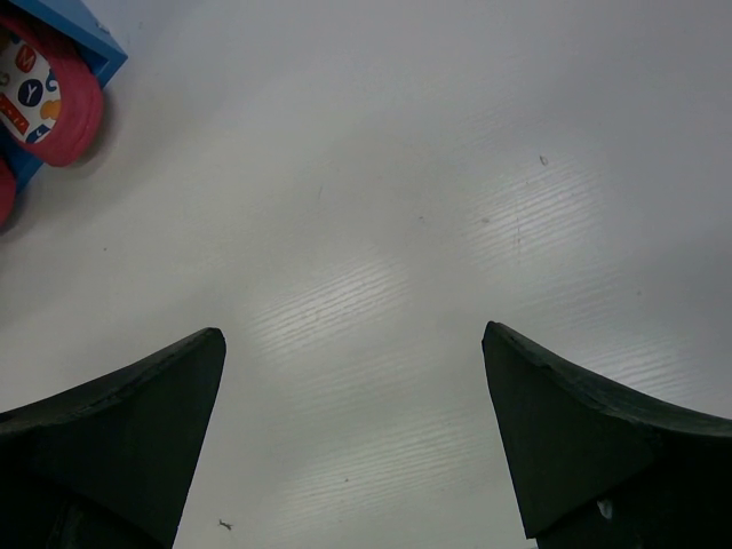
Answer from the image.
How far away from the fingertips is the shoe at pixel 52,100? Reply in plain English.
The separation between the fingertips and the shoe at pixel 52,100 measures 14.3 inches.
